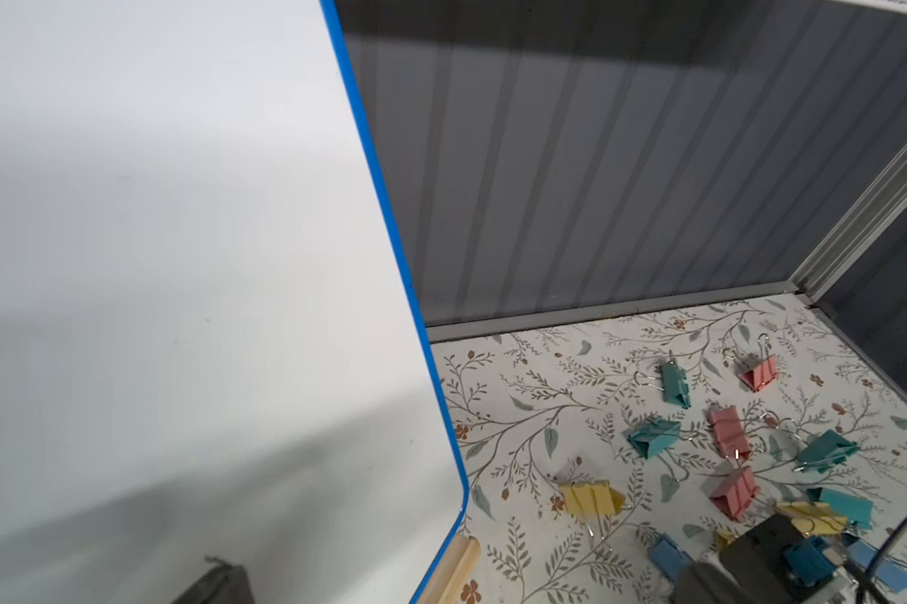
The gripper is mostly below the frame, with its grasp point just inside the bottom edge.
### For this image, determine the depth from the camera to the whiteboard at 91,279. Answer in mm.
Approximately 110 millimeters.

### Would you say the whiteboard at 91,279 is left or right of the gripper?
Left.

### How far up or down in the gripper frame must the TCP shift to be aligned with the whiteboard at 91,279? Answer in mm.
I'd say 49 millimeters up.

